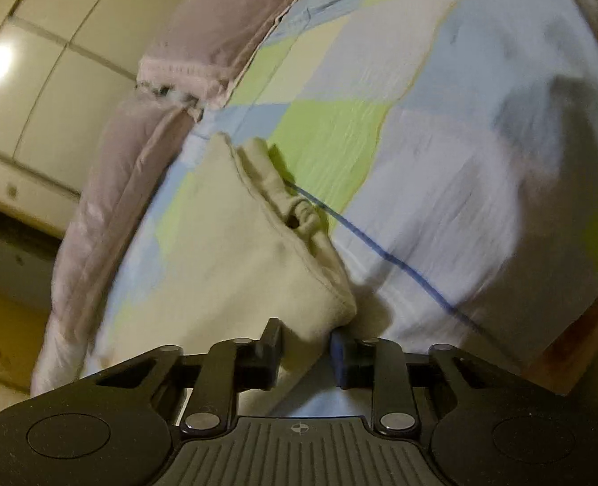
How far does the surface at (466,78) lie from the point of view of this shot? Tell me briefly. 14.1 cm or so.
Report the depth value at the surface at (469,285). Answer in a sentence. The depth is 11.7 cm.
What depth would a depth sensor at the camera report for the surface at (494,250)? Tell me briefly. Approximately 11.2 cm.
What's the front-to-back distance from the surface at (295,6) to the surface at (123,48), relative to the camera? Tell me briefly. Approximately 115.2 cm.
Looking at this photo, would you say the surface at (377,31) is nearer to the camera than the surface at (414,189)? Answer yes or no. no
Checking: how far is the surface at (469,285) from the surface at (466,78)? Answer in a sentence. It's about 10.7 cm.
